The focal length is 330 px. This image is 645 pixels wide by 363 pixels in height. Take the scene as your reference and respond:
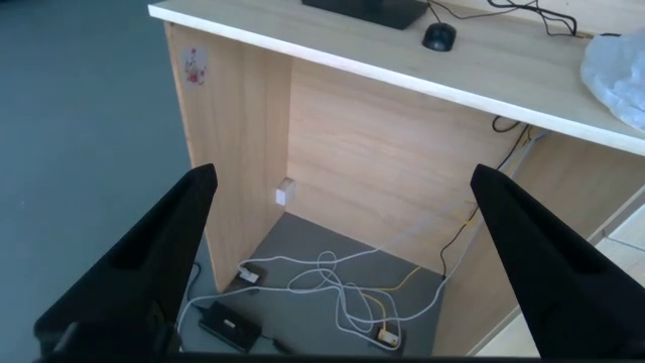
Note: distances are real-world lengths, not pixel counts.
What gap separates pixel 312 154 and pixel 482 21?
623mm

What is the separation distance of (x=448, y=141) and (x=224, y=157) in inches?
23.97

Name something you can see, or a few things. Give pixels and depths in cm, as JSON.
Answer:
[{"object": "power strip", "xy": [387, 338], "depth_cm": 104.6}, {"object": "desk", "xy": [383, 131], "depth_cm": 97.7}]

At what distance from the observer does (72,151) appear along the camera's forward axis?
1466 mm

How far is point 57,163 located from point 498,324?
5.631 ft

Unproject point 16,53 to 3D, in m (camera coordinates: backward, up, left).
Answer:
(-2.077, 0.845, 1.960)

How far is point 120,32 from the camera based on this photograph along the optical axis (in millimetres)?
2346

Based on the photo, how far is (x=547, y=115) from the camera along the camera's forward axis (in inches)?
15.43

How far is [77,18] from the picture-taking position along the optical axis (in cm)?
244.6

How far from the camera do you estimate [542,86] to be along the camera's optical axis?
0.458m

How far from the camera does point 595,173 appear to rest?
0.536m

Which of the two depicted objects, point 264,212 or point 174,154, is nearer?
point 264,212

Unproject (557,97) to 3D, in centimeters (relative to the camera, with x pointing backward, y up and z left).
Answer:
(-43.7, 11.9, -31.1)

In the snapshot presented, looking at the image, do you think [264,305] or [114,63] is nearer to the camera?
[264,305]

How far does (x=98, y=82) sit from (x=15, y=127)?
1.581 feet

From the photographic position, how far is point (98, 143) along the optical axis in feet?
4.975

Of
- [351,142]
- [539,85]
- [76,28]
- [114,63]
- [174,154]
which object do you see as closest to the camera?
[539,85]

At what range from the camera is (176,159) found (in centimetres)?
148.8
